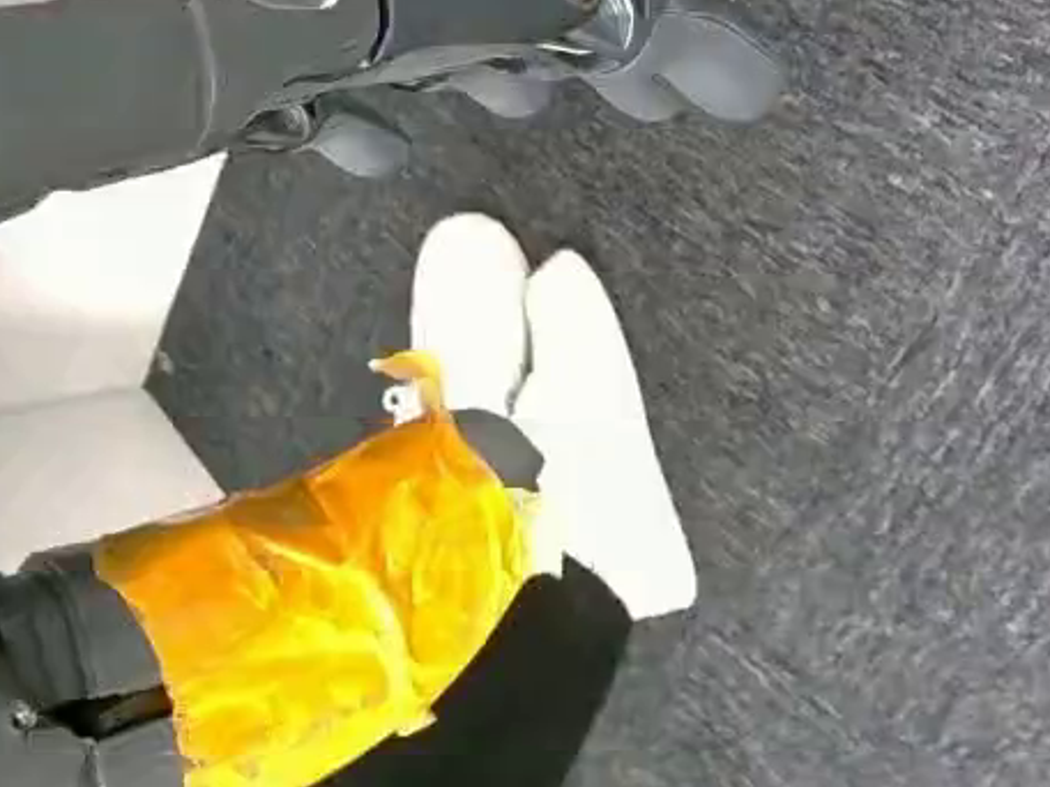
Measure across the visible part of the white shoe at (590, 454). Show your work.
Physical size: about 25.4 cm
Edges: (536, 274), (639, 618)
Size in pixels = sqrt((639 - 536)^2 + (618 - 274)^2) = 359 px
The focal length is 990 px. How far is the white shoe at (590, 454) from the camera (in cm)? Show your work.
Distance from the camera = focal length * physical size / size in pixels = 990 * 25.4 / 359 = 70.0 cm
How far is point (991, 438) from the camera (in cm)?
60.7
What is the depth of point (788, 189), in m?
0.68
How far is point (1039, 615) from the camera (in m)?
0.59
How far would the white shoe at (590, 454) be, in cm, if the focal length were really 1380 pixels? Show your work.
Distance from the camera = focal length * physical size / size in pixels = 1380 * 25.4 / 359 = 97.6 cm
